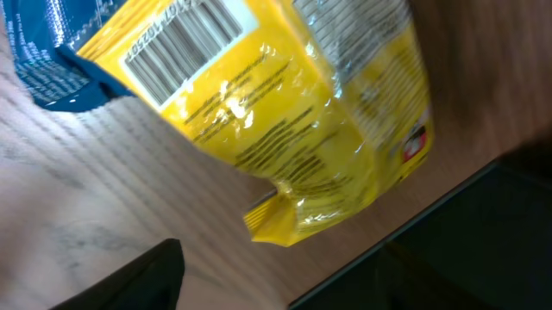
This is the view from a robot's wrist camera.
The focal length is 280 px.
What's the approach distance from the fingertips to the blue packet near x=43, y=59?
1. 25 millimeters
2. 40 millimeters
1
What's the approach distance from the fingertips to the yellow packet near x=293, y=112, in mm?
15 millimeters
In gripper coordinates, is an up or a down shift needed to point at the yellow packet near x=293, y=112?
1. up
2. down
1
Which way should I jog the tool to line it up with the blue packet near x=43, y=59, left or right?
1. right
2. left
2
